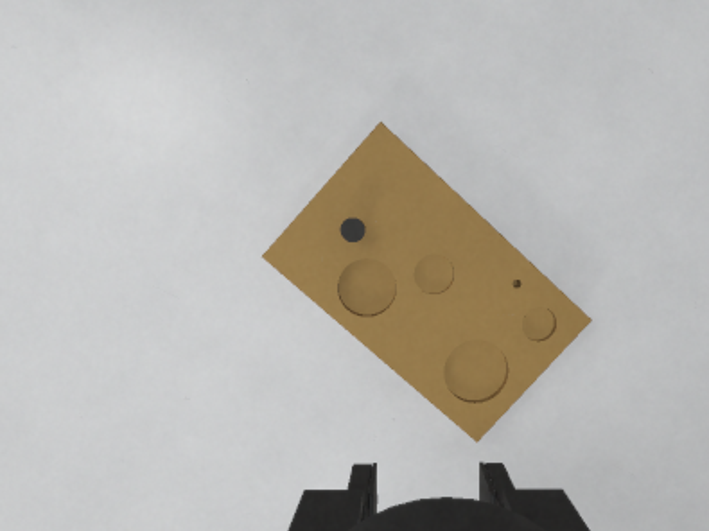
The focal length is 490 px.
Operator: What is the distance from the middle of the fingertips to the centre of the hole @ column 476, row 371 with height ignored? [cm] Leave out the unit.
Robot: 4
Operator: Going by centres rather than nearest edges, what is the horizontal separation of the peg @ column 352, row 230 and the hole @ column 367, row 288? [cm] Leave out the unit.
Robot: 3
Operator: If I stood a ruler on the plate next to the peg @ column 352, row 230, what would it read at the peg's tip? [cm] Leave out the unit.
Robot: 1
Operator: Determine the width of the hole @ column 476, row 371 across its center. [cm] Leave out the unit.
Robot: 3
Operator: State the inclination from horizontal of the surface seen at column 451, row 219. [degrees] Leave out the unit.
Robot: 0
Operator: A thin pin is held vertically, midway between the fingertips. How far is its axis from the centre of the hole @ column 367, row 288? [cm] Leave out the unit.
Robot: 6
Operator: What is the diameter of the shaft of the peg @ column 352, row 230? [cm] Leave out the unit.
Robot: 1
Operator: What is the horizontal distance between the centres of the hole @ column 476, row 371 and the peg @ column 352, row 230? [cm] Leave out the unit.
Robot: 9
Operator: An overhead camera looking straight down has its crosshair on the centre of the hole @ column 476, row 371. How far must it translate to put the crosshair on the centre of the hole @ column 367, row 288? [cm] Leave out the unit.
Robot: 7
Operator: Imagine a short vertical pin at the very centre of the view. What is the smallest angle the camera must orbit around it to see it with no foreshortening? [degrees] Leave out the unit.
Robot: 85
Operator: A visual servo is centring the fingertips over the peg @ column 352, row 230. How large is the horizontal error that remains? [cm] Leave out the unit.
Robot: 9
